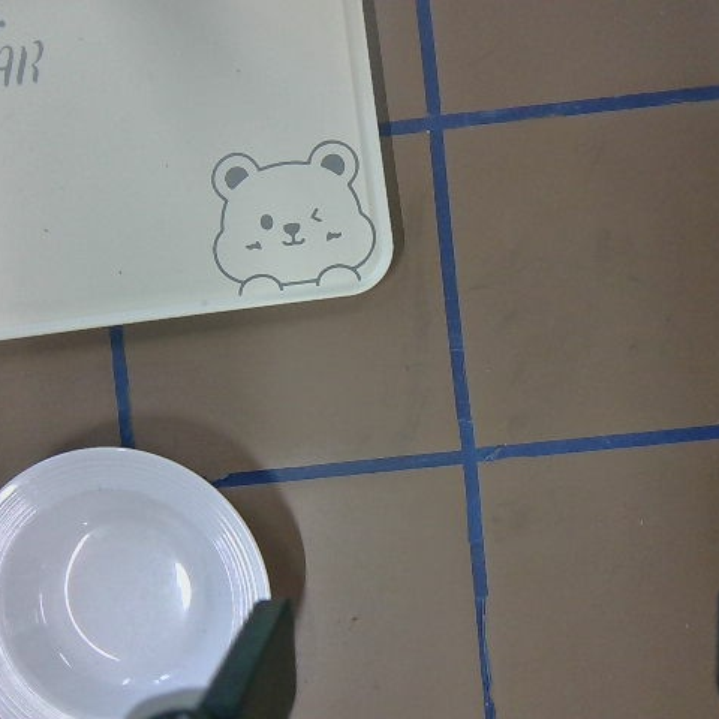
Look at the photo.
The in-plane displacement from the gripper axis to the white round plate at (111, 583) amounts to 256 mm left and 141 mm down.
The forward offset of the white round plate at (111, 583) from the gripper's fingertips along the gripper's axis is 326 mm.
